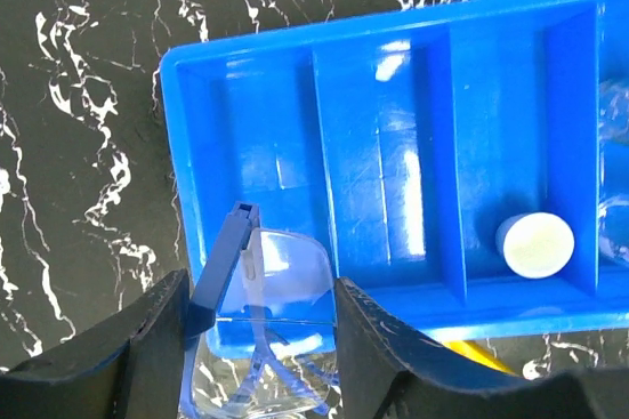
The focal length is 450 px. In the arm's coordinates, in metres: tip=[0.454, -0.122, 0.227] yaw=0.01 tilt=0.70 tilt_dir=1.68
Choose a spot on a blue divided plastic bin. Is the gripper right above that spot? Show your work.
Blue divided plastic bin: at (386, 136)
Going straight down, the gripper lands at: (264, 283)
Gap right in the picture ≈ 0.073 m
Gap up in the picture ≈ 0.055 m
Picture right, in the arm's axes = (cos(yaw), sin(yaw)) = (cos(0.01), sin(0.01)) = (1.000, 0.010)
Picture up, in the arm's axes = (-sin(yaw), cos(yaw)) = (-0.010, 1.000)
Move = gap right × picture right + gap up × picture up = 0.073 × (1.000, 0.010) + 0.055 × (-0.010, 1.000) = (0.072, 0.056) m
New position = tip + move = (0.454, -0.122) + (0.072, 0.056) = (0.526, -0.066) m
Length of the move = √(0.072² + 0.056²) = 0.091 m
Lined up (within 0.02 m)? 0.091 ≥ 0.02, so no
